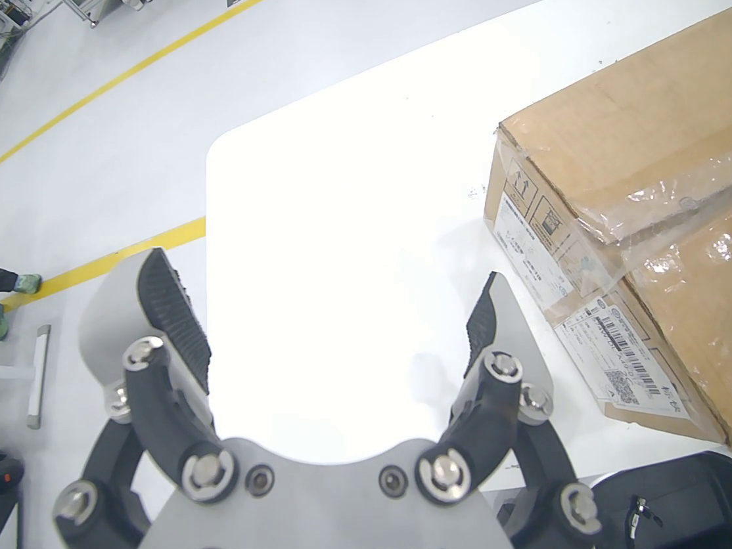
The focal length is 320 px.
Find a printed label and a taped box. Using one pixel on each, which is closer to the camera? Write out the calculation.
Printed label: at (619, 368), depth: about 21.8 cm
Taped box: at (622, 207), depth: about 18.6 cm
Depths: 18.6 < 21.8
Closer: taped box
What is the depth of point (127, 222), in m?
1.566
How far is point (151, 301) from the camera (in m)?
0.088
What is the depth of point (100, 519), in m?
0.060
